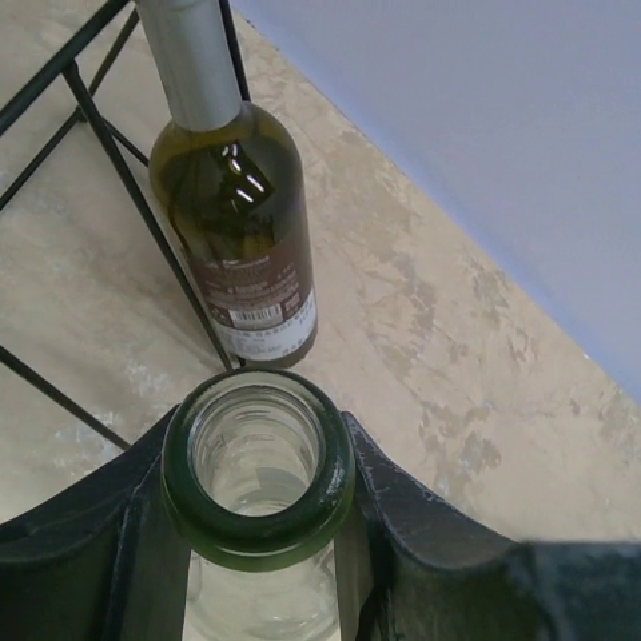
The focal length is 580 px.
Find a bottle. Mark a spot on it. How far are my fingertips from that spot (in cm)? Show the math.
Where the fingertips would meet: pixel (268, 418), depth: about 14.8 cm
Bottle: pixel (225, 160), depth: about 24.3 cm
Forward = object depth - fingertip depth = 24.3 - 14.8 = 9.5 cm
Right of the fingertips: about -2.3 cm
Down from the fingertips: about -9.3 cm
Straight-line distance = sqrt(forward^2 + right^2 + down^2) = sqrt(9.5^2 + (-2.3)^2 + (-9.3)^2) = 13.5 cm
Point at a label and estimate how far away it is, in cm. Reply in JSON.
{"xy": [255, 290], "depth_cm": 30.3}
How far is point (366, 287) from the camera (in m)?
0.521
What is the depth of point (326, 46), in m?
0.474
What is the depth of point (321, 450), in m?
0.116
